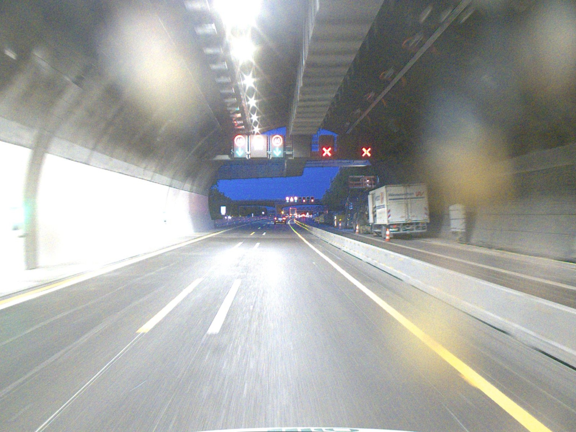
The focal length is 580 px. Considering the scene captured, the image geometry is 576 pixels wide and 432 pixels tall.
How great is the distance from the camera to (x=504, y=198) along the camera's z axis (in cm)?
2654

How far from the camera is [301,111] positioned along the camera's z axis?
1129 inches

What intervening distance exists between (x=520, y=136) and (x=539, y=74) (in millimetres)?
4462

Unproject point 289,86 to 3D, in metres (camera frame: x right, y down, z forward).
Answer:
(0.07, -6.59, 31.09)

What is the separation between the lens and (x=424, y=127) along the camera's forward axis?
102ft

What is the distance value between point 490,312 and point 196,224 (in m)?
40.5

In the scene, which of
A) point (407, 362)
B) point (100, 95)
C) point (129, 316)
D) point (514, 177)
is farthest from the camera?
point (514, 177)

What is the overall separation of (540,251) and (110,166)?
16.5 metres

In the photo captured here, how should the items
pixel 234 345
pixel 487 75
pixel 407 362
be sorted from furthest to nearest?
pixel 487 75, pixel 234 345, pixel 407 362

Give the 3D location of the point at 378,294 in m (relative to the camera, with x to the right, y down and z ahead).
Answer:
(1.76, 1.46, 11.39)

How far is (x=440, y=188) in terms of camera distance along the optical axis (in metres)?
36.3

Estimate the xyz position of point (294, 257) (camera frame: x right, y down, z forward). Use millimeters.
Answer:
(234, 1410, 20648)

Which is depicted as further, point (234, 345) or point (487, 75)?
point (487, 75)

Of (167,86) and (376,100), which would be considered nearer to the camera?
(167,86)

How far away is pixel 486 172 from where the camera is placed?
2775 centimetres

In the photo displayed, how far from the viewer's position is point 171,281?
1315 centimetres

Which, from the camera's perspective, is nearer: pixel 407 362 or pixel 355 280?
pixel 407 362

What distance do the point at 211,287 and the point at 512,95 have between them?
46.4 ft

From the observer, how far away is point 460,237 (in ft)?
99.7

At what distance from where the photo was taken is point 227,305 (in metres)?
9.78

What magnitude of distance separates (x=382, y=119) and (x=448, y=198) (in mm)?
6040

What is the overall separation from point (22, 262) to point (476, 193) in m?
22.5

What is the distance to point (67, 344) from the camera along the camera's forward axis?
269 inches
